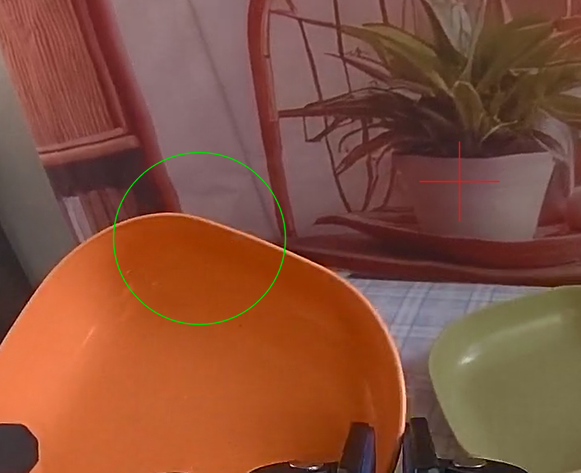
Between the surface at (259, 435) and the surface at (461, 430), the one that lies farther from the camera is the surface at (461, 430).
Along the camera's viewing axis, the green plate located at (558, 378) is 349 millimetres out.
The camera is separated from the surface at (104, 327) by 204 millimetres.
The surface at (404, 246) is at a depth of 600 millimetres.
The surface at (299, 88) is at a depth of 554 millimetres.
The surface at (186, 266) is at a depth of 199 millimetres.
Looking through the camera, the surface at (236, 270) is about 190 millimetres away.
